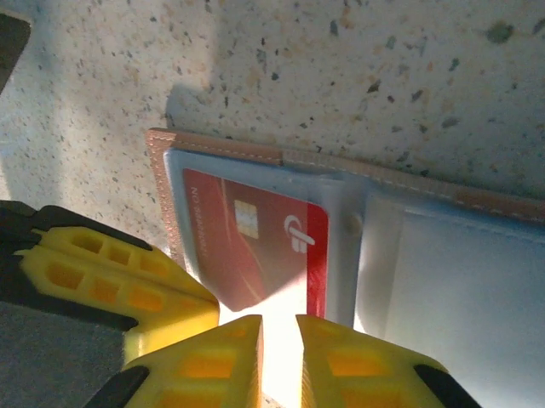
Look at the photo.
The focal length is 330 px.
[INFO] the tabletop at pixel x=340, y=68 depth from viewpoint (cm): 7.4
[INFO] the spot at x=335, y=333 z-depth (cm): 7.7
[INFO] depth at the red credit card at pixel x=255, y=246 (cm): 9.9
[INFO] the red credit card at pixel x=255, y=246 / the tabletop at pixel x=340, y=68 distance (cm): 5.3
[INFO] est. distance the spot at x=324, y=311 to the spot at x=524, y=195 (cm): 5.3
